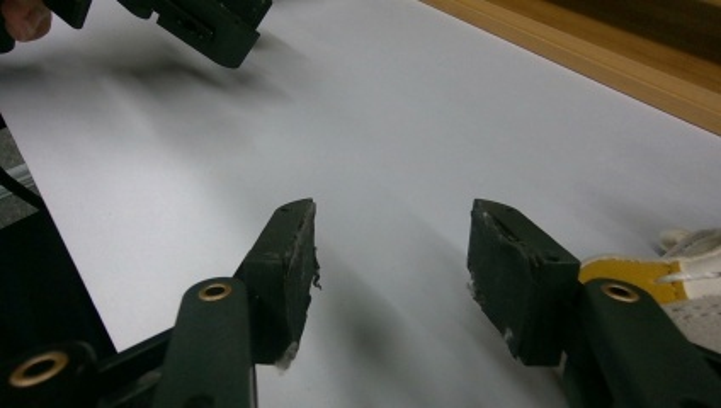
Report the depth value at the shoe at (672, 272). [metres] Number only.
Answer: 0.086
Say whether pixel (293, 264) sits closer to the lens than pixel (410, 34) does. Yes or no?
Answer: yes
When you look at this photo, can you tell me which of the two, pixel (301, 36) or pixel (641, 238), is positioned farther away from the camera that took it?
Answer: pixel (301, 36)
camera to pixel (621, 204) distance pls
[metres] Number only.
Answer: 0.161
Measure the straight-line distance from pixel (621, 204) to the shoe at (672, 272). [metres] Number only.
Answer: 0.087
